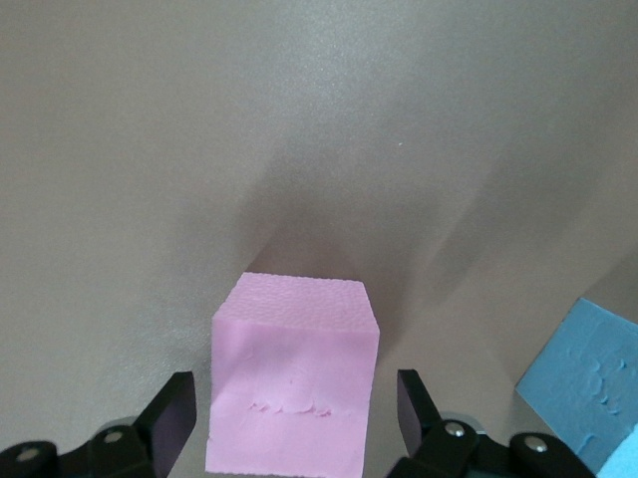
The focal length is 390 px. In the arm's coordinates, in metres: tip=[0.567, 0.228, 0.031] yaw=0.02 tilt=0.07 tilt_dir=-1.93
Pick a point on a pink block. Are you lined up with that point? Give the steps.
Pink block: pixel (294, 382)
Going straight down, the gripper lands at: (295, 380)
Error right in the image ≈ 0.002 m
Error up in the image ≈ 0.012 m
Image right, in the arm's axes = (cos(yaw), sin(yaw)) = (cos(0.02), sin(0.02)) = (1.000, 0.020)
Image up, in the arm's axes = (-sin(yaw), cos(yaw)) = (-0.020, 1.000)
Move = error right × image right + error up × image up = 0.002 × (1.000, 0.020) + 0.012 × (-0.020, 1.000) = (0.002, 0.012) m
Target = tip + move = (0.567, 0.228) + (0.002, 0.012) = (0.569, 0.240) m
Distance to move = √(0.002² + 0.012²) = 0.012 m
Lined up (within 0.02 m)? 0.012 < 0.02, so yes
